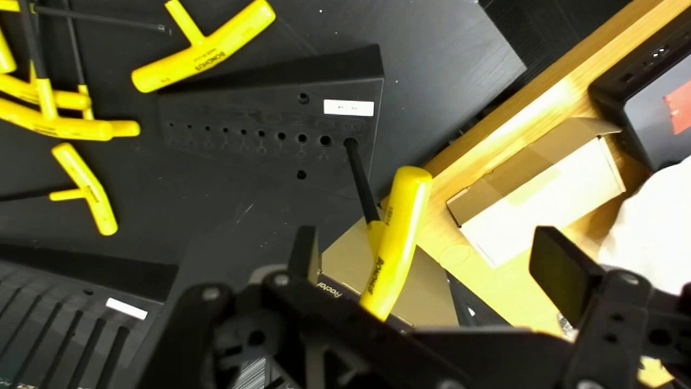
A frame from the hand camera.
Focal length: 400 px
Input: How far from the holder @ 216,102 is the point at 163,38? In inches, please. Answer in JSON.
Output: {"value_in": 2.6}
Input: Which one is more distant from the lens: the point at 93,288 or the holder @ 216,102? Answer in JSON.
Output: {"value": "point at 93,288"}
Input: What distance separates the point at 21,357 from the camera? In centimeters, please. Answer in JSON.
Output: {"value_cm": 38.6}
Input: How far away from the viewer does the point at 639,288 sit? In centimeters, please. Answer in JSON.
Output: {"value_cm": 11.1}
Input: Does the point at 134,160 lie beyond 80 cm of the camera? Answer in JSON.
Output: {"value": false}
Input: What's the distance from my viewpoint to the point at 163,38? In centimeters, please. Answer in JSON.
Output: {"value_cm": 32.9}
